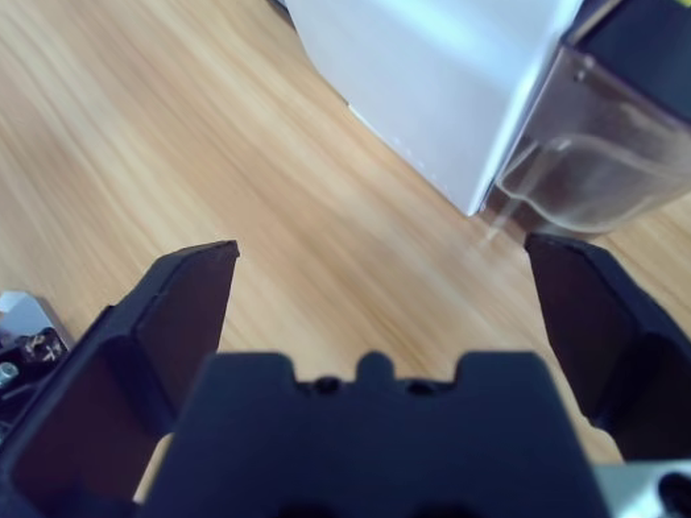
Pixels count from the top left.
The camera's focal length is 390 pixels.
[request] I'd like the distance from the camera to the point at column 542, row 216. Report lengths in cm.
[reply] It's about 19.7 cm away.
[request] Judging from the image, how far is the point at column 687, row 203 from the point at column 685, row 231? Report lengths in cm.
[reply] It comes to 1.9 cm.
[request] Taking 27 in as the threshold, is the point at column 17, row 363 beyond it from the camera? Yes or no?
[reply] No.
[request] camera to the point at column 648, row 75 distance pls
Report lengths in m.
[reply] 0.098 m or so.
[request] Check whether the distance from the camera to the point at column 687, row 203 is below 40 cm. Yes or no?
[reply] Yes.
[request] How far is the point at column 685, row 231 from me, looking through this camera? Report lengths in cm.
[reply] About 24.0 cm from the camera.
